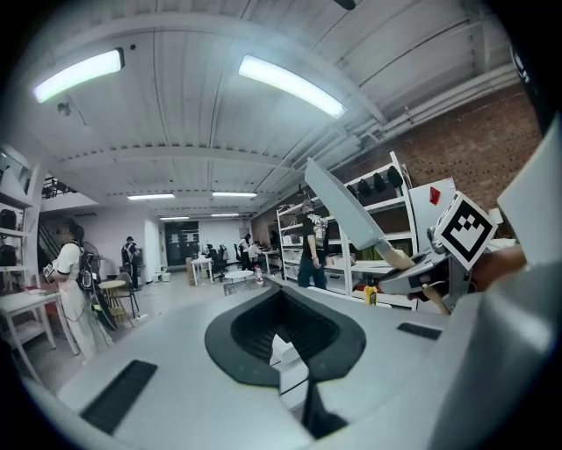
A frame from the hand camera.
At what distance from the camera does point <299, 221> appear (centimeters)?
Approximately 386.4 centimeters.
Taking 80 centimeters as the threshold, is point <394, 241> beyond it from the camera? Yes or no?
yes
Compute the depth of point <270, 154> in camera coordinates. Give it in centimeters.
Point <270, 154> sits about 255.5 centimeters away.
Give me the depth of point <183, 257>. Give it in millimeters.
Roughly 5441 millimeters from the viewpoint.
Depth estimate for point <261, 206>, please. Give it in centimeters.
That's 602.4 centimeters.
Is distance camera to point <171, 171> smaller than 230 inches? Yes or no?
yes
